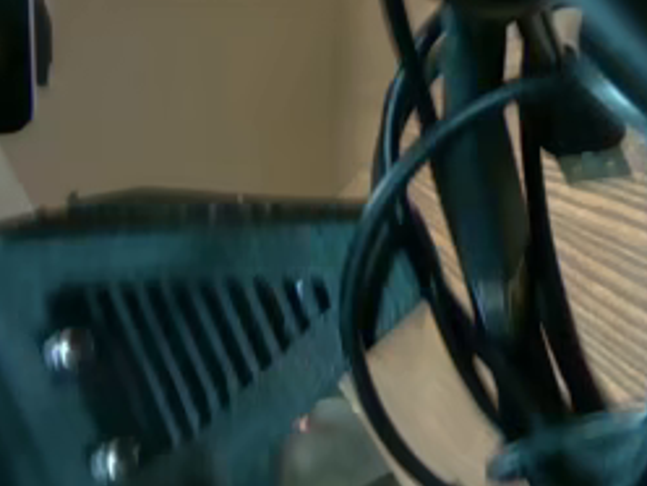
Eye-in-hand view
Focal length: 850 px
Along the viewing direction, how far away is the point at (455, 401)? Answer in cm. 55.8 centimeters
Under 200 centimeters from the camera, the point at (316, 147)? yes
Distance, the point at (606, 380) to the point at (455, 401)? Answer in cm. 20.5 centimeters
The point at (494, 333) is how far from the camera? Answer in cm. 11.6 centimeters
